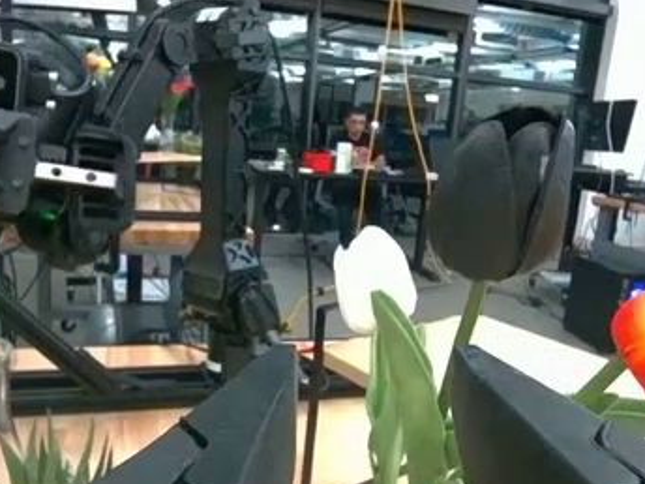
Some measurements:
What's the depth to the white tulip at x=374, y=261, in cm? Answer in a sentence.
It's roughly 26.5 cm from the lens.

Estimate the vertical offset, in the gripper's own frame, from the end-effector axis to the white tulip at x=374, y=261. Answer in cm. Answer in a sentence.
Move the gripper 3.4 cm down.

